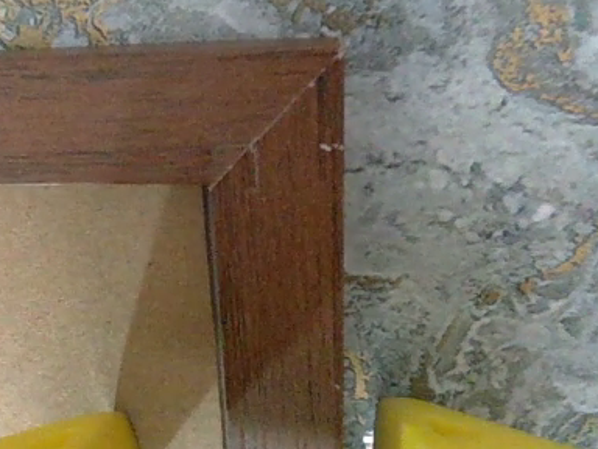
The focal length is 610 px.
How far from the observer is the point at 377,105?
0.080 m

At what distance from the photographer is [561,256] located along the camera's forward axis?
0.086 m

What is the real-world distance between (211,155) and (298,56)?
0.014 metres

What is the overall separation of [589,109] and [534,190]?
1.2 cm

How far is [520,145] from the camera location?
0.266 feet

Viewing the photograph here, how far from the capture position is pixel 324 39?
6.7 centimetres

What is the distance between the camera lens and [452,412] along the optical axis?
0.088 metres

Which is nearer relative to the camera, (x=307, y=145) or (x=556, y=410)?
(x=307, y=145)

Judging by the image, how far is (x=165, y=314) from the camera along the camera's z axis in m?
0.083

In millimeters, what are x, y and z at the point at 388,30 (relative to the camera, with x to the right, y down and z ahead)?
(11, -24, 77)

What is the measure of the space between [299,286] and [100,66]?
34 mm

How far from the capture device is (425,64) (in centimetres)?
7.8

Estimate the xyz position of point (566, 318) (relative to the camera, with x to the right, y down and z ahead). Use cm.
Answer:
(3.7, 1.3, 8.9)

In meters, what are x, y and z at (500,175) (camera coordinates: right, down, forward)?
(0.026, -0.007, 0.083)

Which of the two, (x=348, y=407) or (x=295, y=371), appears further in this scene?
(x=348, y=407)

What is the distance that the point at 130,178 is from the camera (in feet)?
0.227

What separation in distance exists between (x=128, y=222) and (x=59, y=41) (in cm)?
2.6

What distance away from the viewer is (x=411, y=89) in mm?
79
